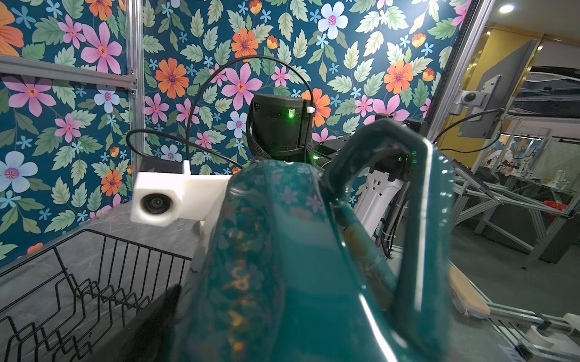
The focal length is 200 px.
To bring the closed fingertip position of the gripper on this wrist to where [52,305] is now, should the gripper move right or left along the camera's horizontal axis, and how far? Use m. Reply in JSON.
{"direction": "left", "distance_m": 0.440}

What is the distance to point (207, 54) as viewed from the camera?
680mm

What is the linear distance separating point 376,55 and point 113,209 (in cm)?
100.0

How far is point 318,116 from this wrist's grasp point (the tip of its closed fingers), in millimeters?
686

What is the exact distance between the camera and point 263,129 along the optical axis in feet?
0.734

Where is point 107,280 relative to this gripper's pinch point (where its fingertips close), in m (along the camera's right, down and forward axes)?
(-0.391, 0.158, 0.369)

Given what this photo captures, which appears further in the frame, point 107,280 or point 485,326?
point 485,326

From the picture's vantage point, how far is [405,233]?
54 mm

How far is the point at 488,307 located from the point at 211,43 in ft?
3.674

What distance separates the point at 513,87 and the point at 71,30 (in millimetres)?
1093

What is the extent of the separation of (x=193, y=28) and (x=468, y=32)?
0.833m

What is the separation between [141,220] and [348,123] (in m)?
0.689

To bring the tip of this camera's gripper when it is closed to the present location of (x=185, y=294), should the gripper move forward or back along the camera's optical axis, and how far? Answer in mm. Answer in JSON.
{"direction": "back", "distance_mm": 27}

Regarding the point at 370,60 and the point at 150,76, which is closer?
the point at 370,60

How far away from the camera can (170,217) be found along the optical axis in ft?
0.545

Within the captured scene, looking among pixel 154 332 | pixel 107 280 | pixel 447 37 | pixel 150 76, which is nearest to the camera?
pixel 154 332

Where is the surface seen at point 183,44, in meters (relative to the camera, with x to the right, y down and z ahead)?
(-0.317, -0.435, 0.676)

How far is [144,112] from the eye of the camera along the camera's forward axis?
0.756 meters

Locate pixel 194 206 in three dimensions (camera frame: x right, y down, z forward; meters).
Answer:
(-0.071, 0.018, 0.173)

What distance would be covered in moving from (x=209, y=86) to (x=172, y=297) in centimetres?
75.1

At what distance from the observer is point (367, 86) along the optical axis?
66.8 cm

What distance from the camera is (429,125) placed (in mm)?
668

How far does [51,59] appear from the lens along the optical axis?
1.555 ft

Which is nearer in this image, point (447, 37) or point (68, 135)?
point (68, 135)

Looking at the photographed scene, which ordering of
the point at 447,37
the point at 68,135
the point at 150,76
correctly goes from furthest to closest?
1. the point at 150,76
2. the point at 447,37
3. the point at 68,135

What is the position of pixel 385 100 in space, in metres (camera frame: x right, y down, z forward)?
(0.358, -0.260, 0.676)

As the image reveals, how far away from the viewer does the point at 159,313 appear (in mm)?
77
